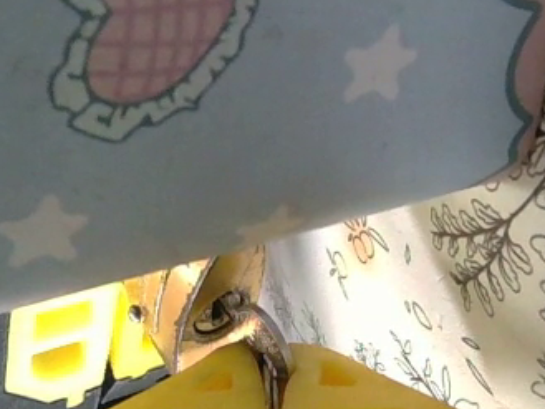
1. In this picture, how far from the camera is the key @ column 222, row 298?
Roughly 0.096 metres.
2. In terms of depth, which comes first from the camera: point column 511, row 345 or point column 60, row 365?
It's point column 511, row 345.
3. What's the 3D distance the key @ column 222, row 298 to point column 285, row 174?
About 0.044 metres.
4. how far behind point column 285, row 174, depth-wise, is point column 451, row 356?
About 0.040 metres.
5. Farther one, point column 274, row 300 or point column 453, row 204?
Probably point column 274, row 300.
